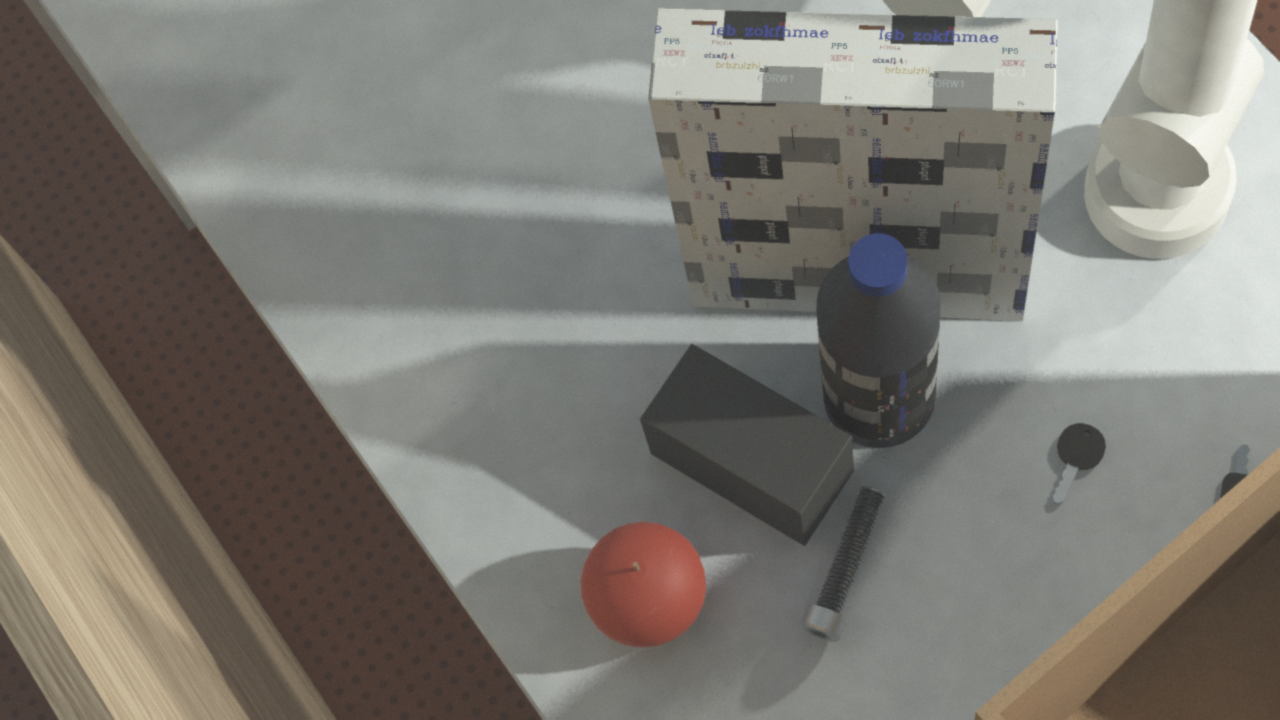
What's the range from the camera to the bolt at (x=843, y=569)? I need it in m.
~1.26 m

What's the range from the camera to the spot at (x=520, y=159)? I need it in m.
~1.40 m

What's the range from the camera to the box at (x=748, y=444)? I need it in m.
~1.25 m

